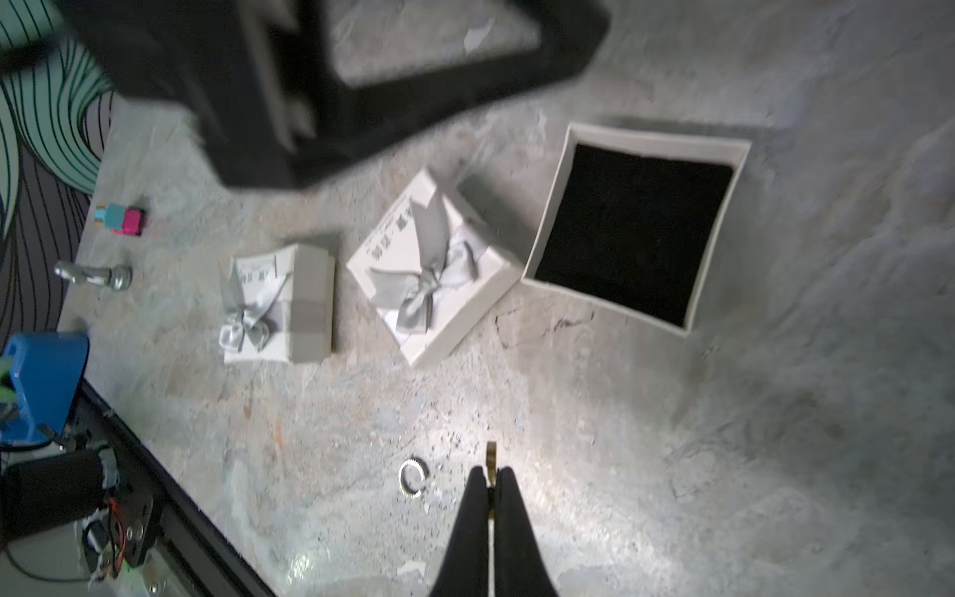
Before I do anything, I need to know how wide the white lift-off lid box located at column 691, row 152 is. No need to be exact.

Best guess: 7 centimeters.

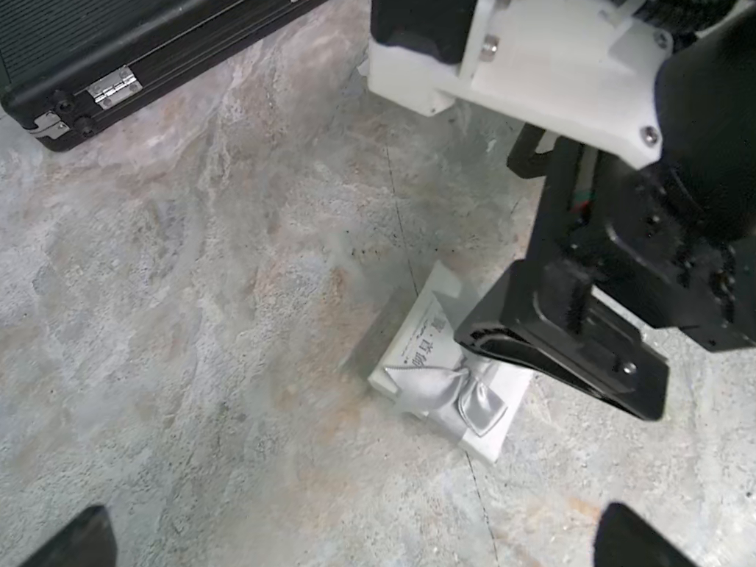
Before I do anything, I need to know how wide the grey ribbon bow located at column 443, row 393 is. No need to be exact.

Best guess: 3 centimeters.

